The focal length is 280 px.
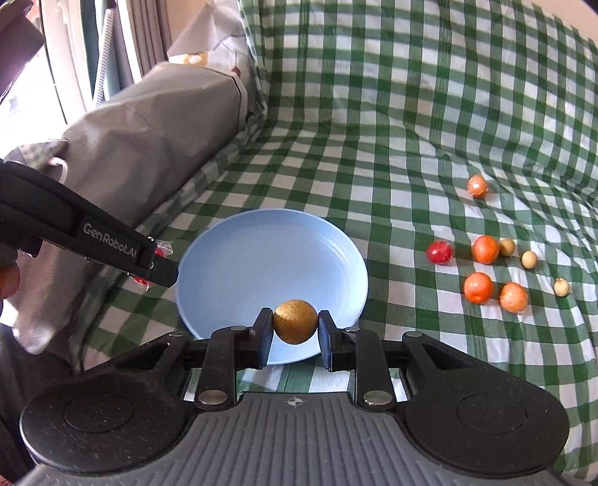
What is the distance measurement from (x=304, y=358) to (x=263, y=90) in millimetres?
513

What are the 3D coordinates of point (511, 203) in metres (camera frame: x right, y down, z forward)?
(0.379, -0.084, 0.380)

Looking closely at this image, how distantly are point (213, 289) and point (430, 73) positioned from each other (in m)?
0.548

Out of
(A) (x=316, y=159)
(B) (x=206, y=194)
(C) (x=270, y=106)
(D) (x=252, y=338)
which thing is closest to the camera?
(D) (x=252, y=338)

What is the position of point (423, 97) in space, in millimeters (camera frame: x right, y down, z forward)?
(257, -311, 462)

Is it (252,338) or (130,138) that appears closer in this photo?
(252,338)

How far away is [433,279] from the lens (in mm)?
301

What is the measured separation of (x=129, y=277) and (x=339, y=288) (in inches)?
9.69

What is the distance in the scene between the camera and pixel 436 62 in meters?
0.409

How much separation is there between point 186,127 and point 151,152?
78mm

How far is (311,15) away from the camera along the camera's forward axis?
17.08 inches

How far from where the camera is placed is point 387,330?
0.258 m

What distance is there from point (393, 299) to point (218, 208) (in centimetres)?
26.2

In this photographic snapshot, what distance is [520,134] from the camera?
0.407 metres

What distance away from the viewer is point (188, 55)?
1.636 ft

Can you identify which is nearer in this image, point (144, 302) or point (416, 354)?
point (416, 354)

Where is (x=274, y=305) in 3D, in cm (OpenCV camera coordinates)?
(-2.2, 5.5, 27.5)

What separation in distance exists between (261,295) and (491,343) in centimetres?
25.6

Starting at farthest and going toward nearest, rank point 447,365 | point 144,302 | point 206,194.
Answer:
1. point 206,194
2. point 144,302
3. point 447,365

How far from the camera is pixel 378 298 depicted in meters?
0.286

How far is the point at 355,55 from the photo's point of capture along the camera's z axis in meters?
0.461

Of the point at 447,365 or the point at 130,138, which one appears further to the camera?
the point at 130,138

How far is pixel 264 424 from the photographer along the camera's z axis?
0.162 feet
